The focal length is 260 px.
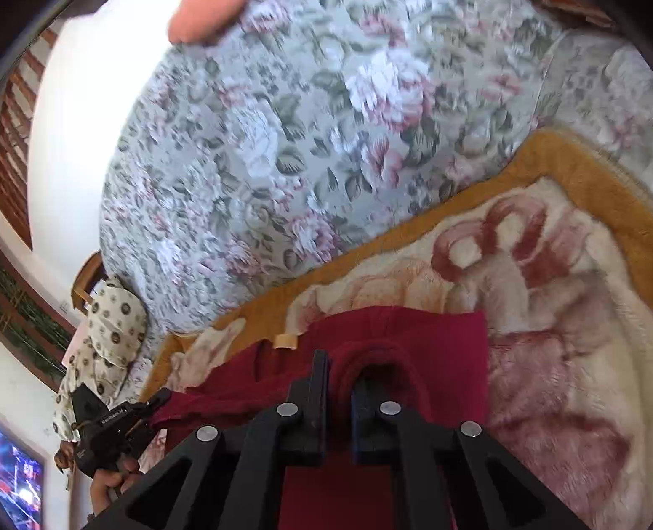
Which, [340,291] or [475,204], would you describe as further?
[340,291]

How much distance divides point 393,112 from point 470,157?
0.115 m

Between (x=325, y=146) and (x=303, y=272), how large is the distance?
214mm

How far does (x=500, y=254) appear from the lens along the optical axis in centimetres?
19.1

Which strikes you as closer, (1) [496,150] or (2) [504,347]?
(2) [504,347]

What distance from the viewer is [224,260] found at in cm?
49.5

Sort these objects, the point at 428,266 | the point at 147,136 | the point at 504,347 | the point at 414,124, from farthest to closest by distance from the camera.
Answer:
the point at 147,136 → the point at 414,124 → the point at 428,266 → the point at 504,347

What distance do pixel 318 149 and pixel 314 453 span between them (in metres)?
0.371

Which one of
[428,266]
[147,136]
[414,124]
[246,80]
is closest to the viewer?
[428,266]

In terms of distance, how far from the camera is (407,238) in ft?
1.037

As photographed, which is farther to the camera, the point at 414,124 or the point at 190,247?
the point at 190,247

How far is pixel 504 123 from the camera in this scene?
0.232 metres

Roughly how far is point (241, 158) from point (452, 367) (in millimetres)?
433

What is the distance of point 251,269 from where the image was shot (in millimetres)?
479

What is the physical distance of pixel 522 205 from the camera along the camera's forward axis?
20.1cm

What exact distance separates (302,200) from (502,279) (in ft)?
0.987

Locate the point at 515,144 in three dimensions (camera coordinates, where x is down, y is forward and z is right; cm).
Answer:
(-16.1, 23.9, 23.7)

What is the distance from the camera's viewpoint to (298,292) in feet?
1.348

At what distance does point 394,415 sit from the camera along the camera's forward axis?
0.069m

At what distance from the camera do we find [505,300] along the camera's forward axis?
162mm

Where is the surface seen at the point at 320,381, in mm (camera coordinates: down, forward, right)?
(43, 89, -2)

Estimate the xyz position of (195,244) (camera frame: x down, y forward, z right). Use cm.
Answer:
(-5.1, 51.8, -28.6)

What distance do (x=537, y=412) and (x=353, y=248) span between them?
33.2 cm
